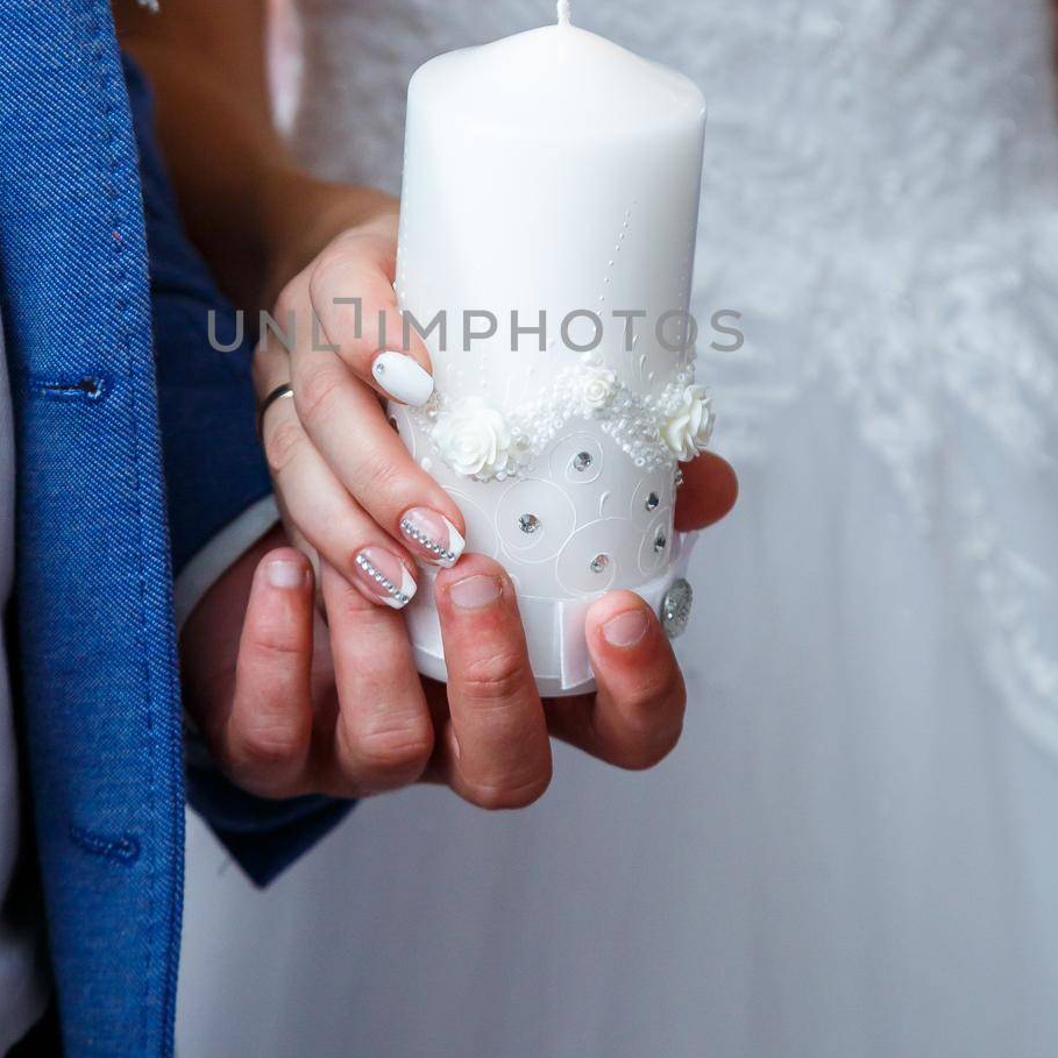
- what is distance of the white pillar candle at pixel (603, 302) to the camera
Tell me briefly.
- The depth is 460 mm.
- In the actual world, the white pillar candle at pixel (603, 302) is how far from the candle decoration band at pixel (560, 409)? Tell me briefly.
- They're about 27 mm apart.
- how long is the candle decoration band at pixel (560, 409) actually, not in the image
Tell me briefly.
- close to 65 mm
